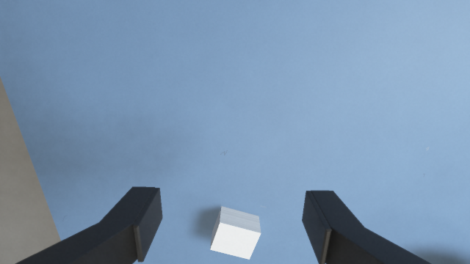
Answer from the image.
Query: Q: in the gripper frame, how should the end effector translate to align with the block (m)? Leave out the unit. Use signs: + is right and up.
Result: (0.001, -0.080)
Query: Please say distance from gripper finger tip until the point at (121, 64). Report lengths in m. Leave out the unit.
Result: 0.134
Query: Moving forward 0.03 m along where it's aimed, does the hand stay short of the block? (Y/N)
Result: Y
Query: Is the target, the point at (339, 84), left or right of where the fingers are?
Result: right
